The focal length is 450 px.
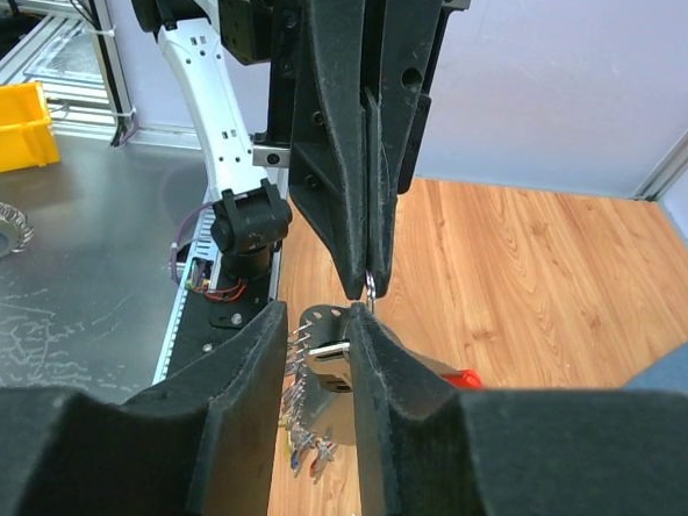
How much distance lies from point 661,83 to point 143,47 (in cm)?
84.8

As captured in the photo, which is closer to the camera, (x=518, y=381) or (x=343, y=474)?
(x=343, y=474)

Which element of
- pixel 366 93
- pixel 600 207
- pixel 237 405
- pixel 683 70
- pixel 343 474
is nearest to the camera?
pixel 237 405

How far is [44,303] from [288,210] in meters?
0.327

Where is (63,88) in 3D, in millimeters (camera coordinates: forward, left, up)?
(843, 535, 323)

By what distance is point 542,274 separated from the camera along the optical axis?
0.712 meters

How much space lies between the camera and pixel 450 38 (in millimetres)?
697

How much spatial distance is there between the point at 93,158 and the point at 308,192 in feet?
2.208

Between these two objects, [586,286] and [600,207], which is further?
[600,207]

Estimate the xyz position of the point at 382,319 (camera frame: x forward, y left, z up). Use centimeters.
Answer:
(61.5, -5.3, -8.3)

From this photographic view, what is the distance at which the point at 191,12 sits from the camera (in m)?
0.477

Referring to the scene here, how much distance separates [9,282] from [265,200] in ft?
1.157

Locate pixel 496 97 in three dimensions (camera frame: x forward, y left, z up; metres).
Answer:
(0.772, -0.262, 0.276)

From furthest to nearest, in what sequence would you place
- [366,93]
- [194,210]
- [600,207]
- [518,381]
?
[600,207] → [194,210] → [518,381] → [366,93]

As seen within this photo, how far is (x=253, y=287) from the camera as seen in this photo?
0.609m

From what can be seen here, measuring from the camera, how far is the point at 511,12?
66.8cm

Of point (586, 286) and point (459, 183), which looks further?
point (459, 183)

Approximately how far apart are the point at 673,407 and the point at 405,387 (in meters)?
0.050

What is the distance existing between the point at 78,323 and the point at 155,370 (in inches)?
4.63

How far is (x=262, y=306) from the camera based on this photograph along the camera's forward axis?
1.952 feet

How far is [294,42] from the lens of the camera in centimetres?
18.1

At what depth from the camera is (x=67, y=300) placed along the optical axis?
1.843 feet

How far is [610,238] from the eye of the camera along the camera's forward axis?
792 mm
